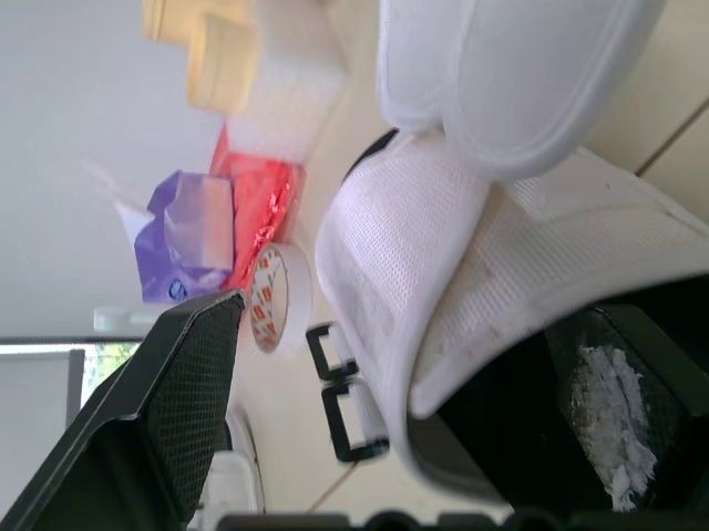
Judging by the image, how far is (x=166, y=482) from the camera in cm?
6.4

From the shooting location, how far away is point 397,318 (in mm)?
101

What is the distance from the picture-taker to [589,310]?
0.268 feet

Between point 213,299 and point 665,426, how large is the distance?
82mm

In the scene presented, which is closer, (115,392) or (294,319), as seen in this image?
(115,392)

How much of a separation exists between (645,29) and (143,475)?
0.318 ft

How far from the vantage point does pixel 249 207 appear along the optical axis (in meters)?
0.407

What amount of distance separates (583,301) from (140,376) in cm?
7.7

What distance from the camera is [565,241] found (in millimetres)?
86

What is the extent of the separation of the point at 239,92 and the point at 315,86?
5.5 centimetres

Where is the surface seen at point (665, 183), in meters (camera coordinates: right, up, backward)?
(0.090, 0.025, -0.124)

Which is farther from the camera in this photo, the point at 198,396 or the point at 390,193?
the point at 390,193

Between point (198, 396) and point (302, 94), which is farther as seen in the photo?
point (302, 94)

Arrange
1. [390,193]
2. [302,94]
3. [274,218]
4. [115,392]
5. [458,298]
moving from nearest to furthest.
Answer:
[115,392] < [458,298] < [390,193] < [302,94] < [274,218]

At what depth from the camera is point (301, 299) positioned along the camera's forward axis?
0.347 m

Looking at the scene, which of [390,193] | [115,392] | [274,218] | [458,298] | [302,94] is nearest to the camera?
[115,392]

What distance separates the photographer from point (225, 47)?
0.948ft

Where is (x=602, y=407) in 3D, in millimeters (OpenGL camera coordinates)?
(45, -25, -79)

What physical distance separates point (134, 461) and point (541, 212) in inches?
3.39

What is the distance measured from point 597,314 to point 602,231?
0.018m

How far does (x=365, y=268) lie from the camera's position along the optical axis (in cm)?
12.5

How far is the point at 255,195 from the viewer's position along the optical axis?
1.300ft

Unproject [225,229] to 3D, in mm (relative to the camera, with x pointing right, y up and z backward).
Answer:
(-123, 39, -418)
